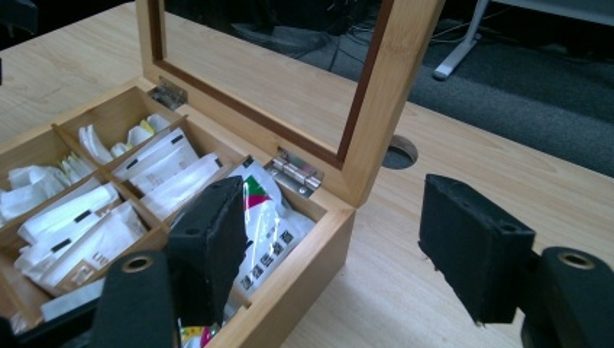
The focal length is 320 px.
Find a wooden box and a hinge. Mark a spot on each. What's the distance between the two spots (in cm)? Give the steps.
Wooden box: pixel (258, 112), depth ≈ 21.9 cm
Hinge: pixel (293, 171), depth ≈ 20.5 cm
Offset in the image plane ≈ 4.8 cm
Depth offset = 21.9 − 20.5 = 1.4 cm
Total distance = √(offset in the image plane² + depth offset²) = √(4.8² + 1.4²) = 5.0 cm
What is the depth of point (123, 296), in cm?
5.6
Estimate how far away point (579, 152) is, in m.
1.213
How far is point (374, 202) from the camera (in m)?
0.279
